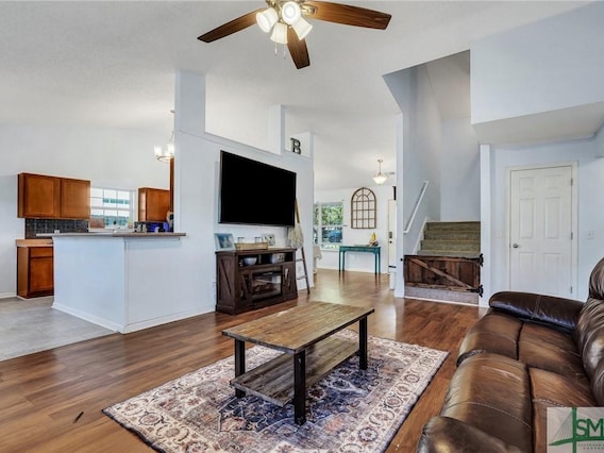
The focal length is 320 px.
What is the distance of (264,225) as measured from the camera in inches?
205

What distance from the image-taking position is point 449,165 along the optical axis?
24.9ft

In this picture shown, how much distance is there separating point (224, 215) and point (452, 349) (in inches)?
124

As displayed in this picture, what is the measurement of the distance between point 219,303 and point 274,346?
279cm

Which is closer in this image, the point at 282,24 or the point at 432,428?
the point at 432,428

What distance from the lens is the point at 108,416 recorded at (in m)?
1.87

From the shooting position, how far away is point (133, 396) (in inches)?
82.6

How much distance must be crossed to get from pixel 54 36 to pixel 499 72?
4380 mm

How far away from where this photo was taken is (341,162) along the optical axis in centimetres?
755

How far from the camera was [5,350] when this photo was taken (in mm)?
2958

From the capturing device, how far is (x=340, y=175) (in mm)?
8359

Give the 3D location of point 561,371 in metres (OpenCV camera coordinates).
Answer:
(1.28, 0.72, 1.49)

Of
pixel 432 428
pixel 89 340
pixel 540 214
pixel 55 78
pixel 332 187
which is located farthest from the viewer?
pixel 332 187

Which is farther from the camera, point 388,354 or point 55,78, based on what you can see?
point 55,78

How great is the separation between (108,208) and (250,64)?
4.76 metres

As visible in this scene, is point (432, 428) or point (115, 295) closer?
point (432, 428)

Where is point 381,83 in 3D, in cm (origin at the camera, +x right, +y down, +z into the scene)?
(113, -203, 444)

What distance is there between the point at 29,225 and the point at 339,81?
5.77 metres

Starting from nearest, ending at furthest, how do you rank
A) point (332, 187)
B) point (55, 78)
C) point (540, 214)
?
point (55, 78), point (540, 214), point (332, 187)

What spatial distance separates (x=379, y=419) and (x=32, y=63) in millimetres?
4502

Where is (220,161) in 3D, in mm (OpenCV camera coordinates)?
(-1063, -861, 4205)

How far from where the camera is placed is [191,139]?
4066mm

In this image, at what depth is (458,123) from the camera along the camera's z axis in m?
7.59
